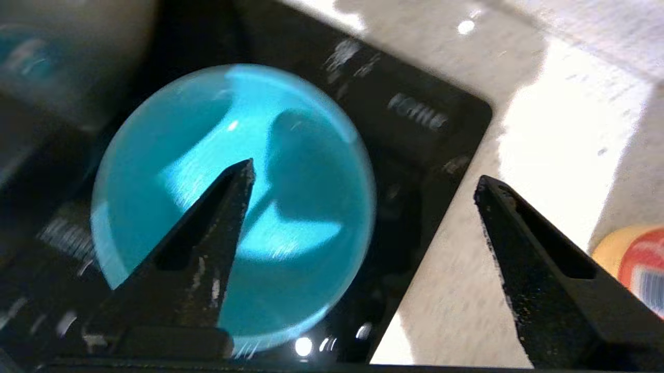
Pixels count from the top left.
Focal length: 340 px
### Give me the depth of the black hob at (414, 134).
Maybe 20.1 centimeters.

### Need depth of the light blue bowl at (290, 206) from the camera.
I'd say 18.6 centimeters.

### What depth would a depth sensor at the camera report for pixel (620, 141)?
Around 20.0 centimeters.

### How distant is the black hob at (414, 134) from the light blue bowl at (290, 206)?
Just about 8.5 centimeters.

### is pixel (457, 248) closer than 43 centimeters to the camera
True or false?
true

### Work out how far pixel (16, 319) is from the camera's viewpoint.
I'd say 18.4 centimeters.

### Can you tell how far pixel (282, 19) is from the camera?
Somewhere near 20.1 centimeters.

